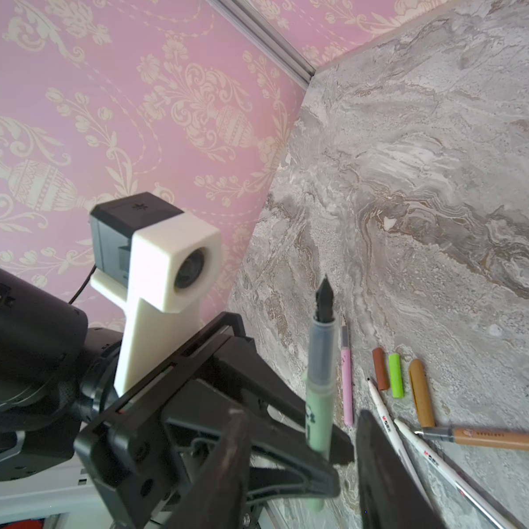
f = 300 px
In the camera picture, the jaws need to travel toward the tan-brown pen at (464,436) by going down.
Along the gripper's own axes, the pale green pen at (320,379) is offset from the fingertips by 1 cm to the right, 0 cm up and 2 cm forward.
The left/right gap between the gripper fingers and the pink pen at (347,364) measures 6 cm to the right.
The left/right displacement of the tan-brown pen at (464,436) relative to the tool tip is 14 cm to the right.
The distance between the lens and the pink pen at (347,364) is 37 cm.
For the fingertips to be even with the tan-brown pen at (464,436), the arm must advance 10 cm.
